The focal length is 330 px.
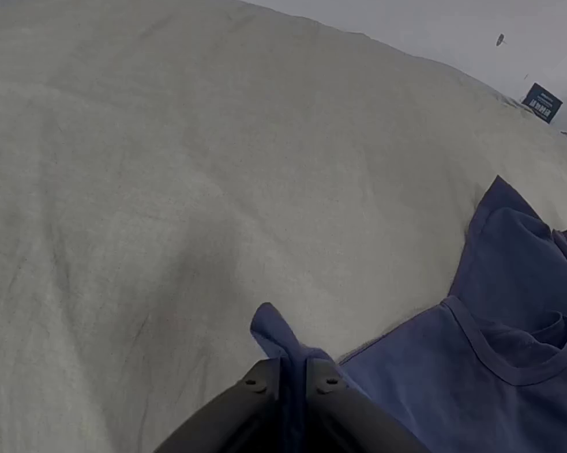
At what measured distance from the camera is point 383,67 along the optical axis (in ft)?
2.135

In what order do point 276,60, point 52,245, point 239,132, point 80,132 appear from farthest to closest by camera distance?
point 276,60
point 239,132
point 80,132
point 52,245

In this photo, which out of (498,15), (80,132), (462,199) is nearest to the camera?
(80,132)

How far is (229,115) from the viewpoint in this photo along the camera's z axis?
14.32 inches

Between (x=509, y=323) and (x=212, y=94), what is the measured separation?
17.11 inches

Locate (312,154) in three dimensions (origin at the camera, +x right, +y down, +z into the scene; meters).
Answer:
(0.033, -0.082, 0.361)

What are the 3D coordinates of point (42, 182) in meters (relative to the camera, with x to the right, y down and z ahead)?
(-0.216, -0.038, 0.240)

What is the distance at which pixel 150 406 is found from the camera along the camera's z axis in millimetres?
174

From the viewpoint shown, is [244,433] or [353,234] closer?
[244,433]

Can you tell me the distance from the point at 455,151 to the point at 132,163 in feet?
1.553

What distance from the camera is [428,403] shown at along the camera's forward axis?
0.695ft

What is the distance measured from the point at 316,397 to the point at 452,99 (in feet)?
2.530

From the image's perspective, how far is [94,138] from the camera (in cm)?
28.6

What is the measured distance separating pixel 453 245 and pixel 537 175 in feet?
1.396

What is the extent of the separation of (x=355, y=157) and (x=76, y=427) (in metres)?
0.376

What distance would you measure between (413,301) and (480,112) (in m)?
0.637

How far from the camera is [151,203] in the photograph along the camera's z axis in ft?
0.862

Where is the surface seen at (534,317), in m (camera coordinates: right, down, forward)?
(0.282, 0.104, 0.288)

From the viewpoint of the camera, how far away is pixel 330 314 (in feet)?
0.812

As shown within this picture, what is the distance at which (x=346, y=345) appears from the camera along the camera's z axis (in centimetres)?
23.5

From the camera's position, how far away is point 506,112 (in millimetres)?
761

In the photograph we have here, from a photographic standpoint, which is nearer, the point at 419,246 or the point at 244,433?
the point at 244,433
